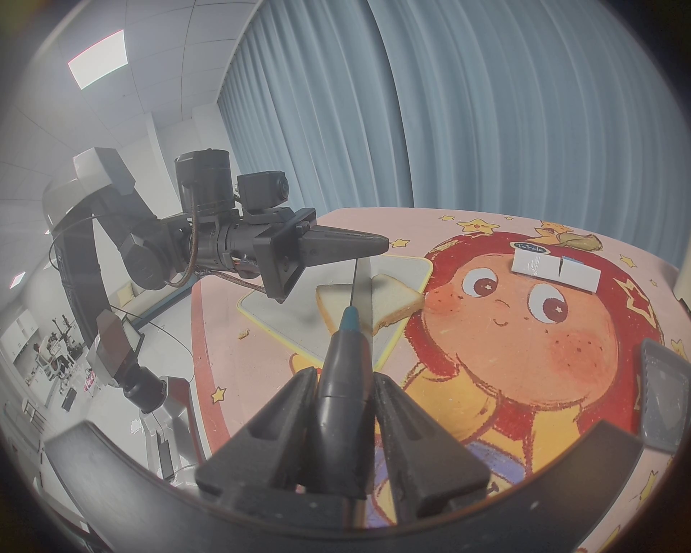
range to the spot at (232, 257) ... 15.1 cm.
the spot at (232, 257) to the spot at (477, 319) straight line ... 23.7 cm.
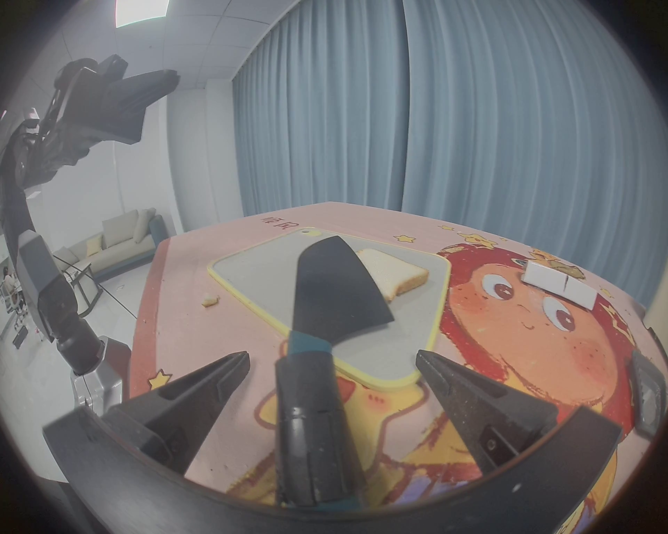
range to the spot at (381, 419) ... 7.1 cm.
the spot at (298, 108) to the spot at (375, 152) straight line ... 90.1 cm.
